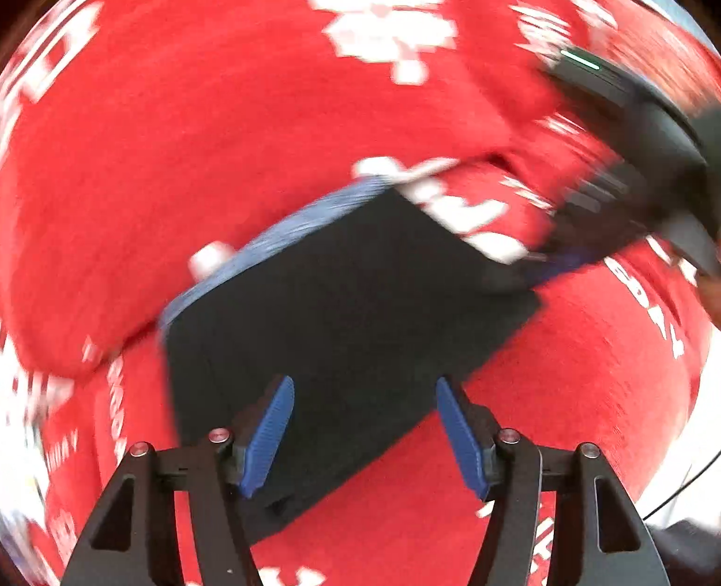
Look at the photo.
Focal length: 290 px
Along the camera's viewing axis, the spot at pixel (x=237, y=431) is 0.077 m out.
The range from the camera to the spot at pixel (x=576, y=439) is 0.186 m.
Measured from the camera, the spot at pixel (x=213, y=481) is 0.054 m away.
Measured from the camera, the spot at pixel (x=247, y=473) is 0.064 m away.
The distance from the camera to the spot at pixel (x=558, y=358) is 0.224 m.
